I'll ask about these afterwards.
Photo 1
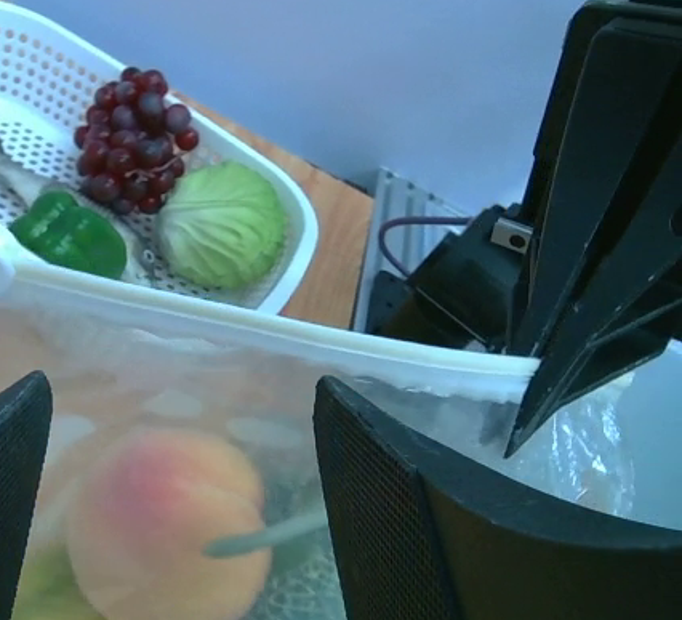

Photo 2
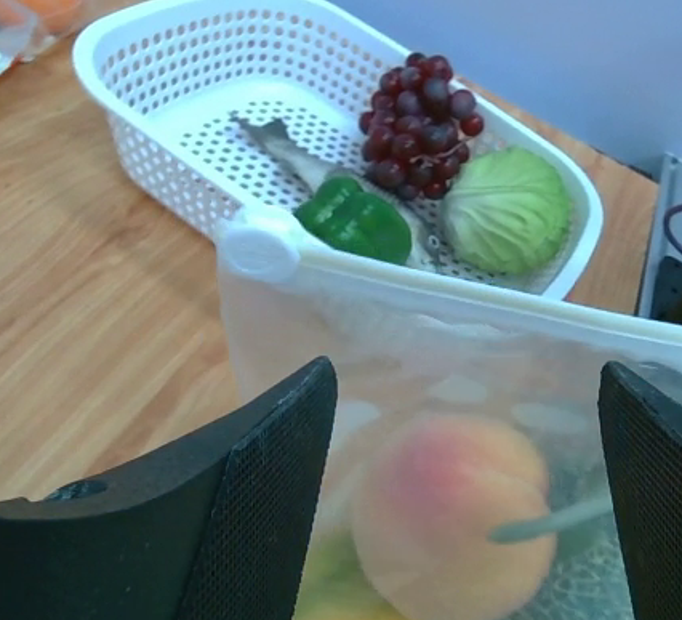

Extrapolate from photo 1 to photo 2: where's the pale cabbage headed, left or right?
Right.

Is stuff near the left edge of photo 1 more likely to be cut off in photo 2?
No.

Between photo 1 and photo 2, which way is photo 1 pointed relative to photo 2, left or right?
Right.

